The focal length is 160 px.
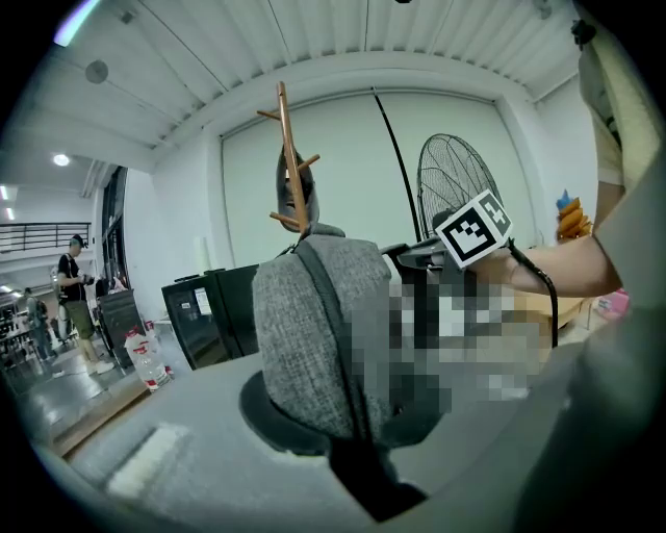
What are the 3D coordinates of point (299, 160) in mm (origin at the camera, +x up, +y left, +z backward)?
(335, 118, -451)

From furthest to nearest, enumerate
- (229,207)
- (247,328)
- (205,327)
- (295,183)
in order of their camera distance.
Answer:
(229,207), (247,328), (205,327), (295,183)

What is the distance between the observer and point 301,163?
45.3 cm

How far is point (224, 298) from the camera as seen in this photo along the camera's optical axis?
55.8 centimetres

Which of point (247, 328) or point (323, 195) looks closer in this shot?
point (247, 328)

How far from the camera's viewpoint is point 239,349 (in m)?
0.56

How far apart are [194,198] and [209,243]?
52.9 cm

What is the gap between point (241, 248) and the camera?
139.7 centimetres

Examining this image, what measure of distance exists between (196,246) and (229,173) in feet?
4.15

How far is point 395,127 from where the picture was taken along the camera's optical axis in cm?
116.7

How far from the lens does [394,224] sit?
1.27 metres

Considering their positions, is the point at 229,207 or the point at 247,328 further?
the point at 229,207

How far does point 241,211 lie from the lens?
136.4cm

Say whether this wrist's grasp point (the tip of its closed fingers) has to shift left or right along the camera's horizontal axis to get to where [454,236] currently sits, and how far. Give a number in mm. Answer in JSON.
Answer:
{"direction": "right", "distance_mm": 146}

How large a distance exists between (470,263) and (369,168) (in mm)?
1375

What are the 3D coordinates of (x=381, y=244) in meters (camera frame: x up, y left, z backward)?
(0.166, -0.391, -1.299)

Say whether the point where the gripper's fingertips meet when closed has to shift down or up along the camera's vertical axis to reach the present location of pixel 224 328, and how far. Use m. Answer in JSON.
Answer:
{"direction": "down", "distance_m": 0.211}

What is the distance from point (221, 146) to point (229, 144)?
109 mm

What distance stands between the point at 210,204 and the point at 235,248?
0.49 meters

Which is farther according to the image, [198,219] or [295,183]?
[198,219]

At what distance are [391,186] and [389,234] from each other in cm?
42.6

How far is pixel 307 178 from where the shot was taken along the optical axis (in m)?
0.47

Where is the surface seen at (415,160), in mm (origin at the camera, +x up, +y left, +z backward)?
(940, -733, -1190)

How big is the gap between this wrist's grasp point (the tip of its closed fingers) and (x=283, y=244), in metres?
1.36

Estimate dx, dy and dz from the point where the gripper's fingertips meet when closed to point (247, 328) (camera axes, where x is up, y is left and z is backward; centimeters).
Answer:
(-25.3, 42.4, -54.3)

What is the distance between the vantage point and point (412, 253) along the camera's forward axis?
0.872 feet

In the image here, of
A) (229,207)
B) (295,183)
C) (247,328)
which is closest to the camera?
(295,183)
